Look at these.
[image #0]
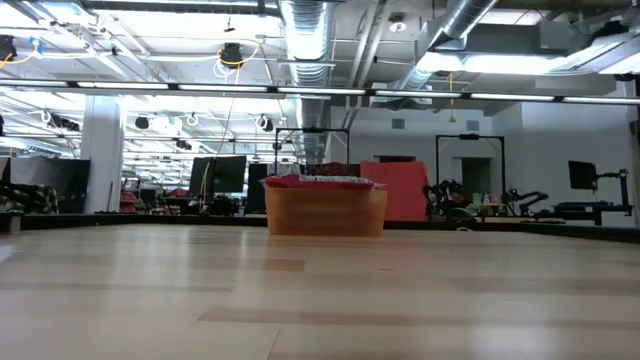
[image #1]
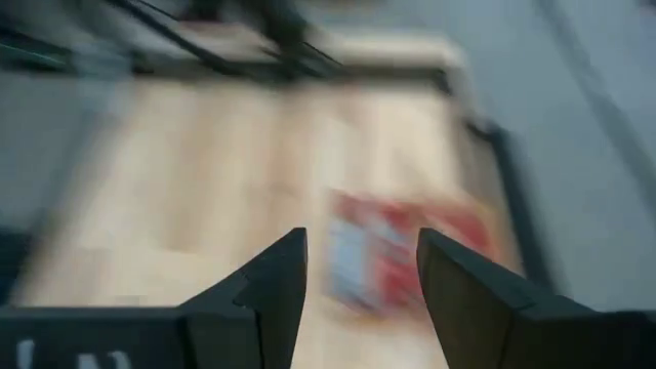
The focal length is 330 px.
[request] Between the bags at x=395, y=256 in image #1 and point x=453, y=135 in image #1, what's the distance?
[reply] around 319mm
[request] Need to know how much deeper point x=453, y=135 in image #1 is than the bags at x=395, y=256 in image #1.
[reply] around 181mm
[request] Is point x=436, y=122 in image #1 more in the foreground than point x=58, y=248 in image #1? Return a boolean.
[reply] false
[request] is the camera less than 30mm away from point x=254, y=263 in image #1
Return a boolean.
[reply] false
